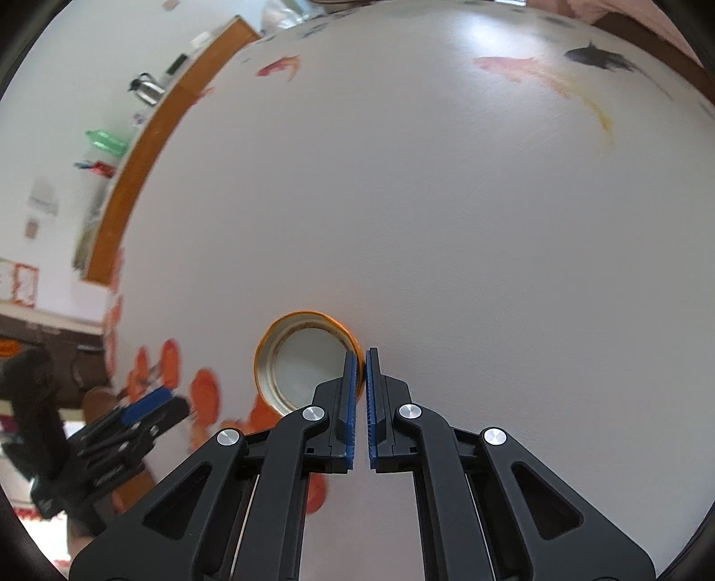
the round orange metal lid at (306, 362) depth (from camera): 14.7 cm.
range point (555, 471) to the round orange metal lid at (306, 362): 16.5 cm.
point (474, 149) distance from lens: 16.0 cm.
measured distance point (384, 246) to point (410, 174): 5.6 cm.
